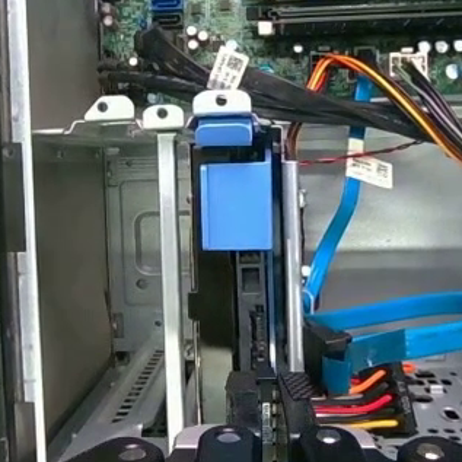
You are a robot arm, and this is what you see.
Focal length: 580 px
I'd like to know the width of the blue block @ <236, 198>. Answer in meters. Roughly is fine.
0.02 m

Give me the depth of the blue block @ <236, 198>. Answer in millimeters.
175 mm

